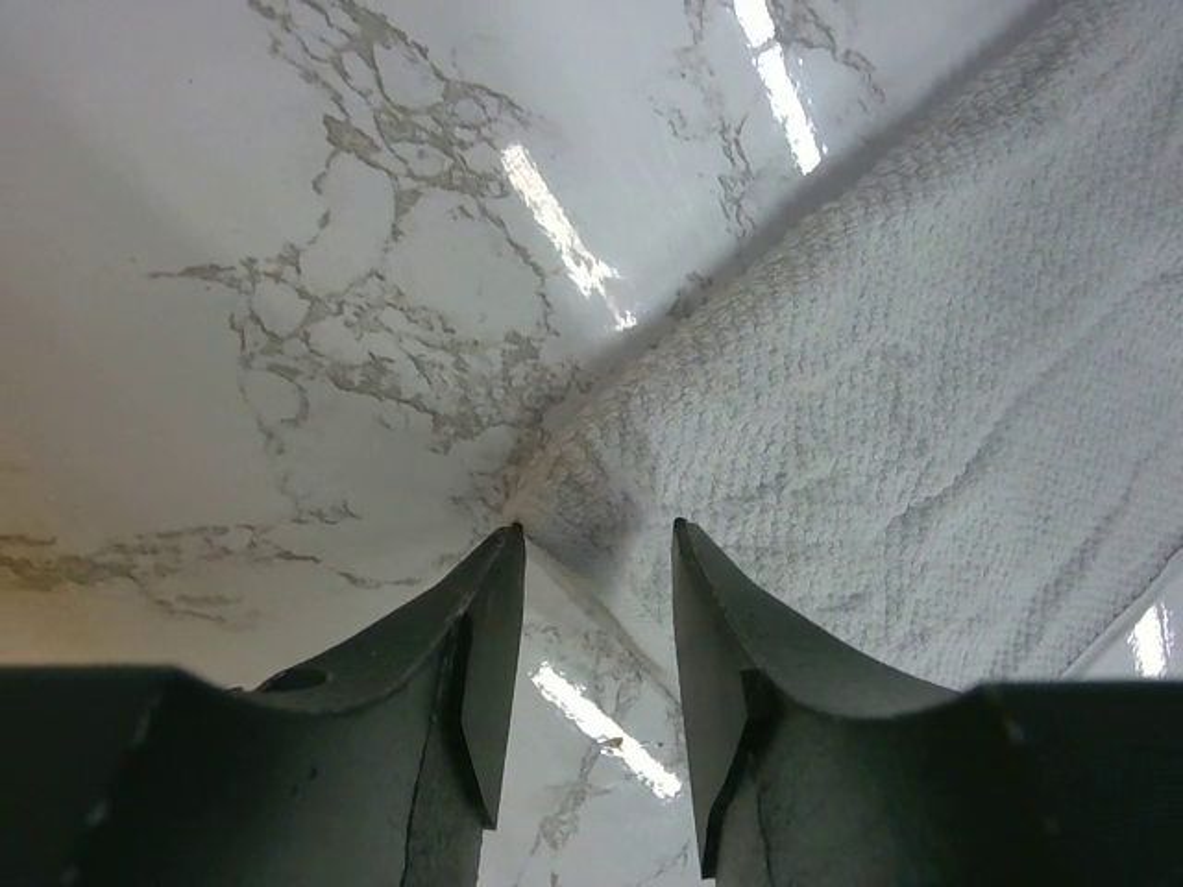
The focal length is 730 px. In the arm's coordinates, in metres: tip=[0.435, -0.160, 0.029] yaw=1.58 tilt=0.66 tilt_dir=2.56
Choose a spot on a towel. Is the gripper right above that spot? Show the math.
Towel: pixel (917, 420)
Where the gripper would land: (575, 516)
Gap right in the image ≈ 0.098 m
Gap up in the image ≈ 0.009 m
Image right, in the arm's axes = (cos(yaw), sin(yaw)) = (cos(1.58), sin(1.58)) = (-0.009, 1.000)
Image up, in the arm's axes = (-sin(yaw), cos(yaw)) = (-1.000, -0.009)
Move = gap right × image right + gap up × image up = 0.098 × (-0.009, 1.000) + 0.009 × (-1.000, -0.009) = (-0.010, 0.098) m
Goal = tip + move = (0.435, -0.160) + (-0.010, 0.098) = (0.425, -0.062) m
Length of the move = √((-0.010)² + 0.098²) = 0.099 m
Lined up (within 0.02 m)? 0.099 ≥ 0.02, so no
